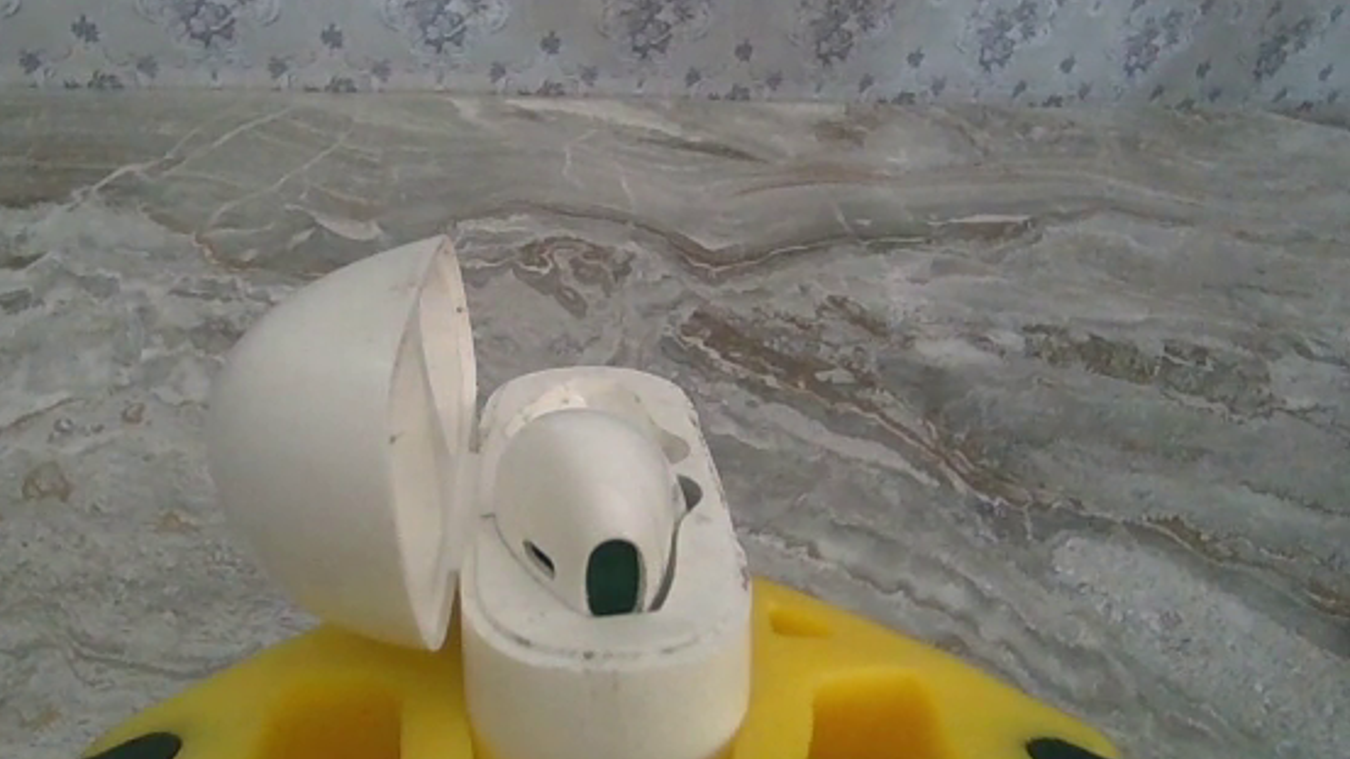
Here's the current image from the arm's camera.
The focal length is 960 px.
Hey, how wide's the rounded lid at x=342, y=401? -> About 2 cm
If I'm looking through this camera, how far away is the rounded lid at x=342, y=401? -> About 6 cm
